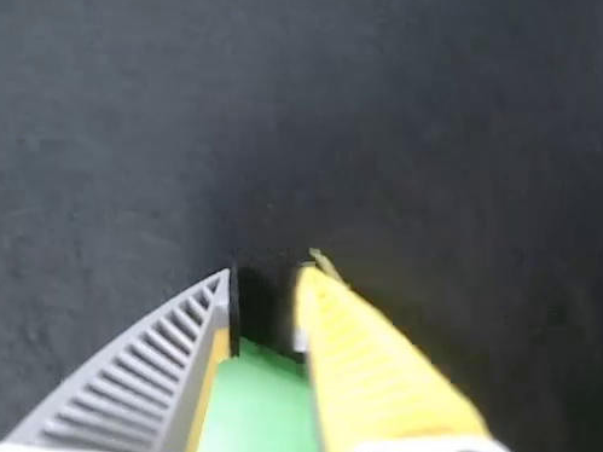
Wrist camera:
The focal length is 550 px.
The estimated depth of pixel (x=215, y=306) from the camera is 11.1 centimetres.
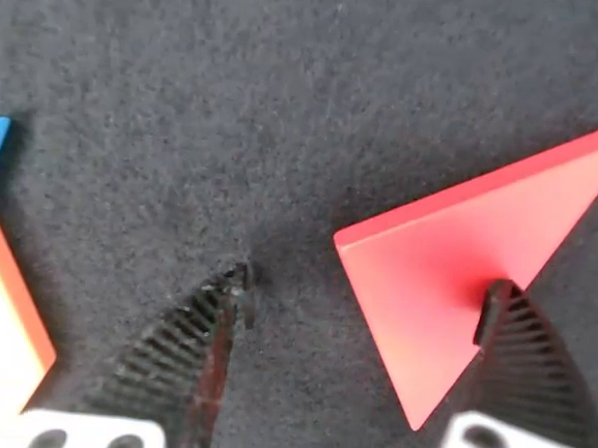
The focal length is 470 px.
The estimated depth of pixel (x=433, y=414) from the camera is 14.3 centimetres.
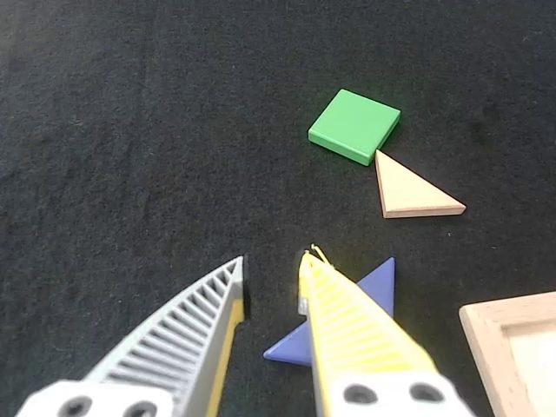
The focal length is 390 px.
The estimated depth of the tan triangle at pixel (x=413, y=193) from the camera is 18.0 centimetres.
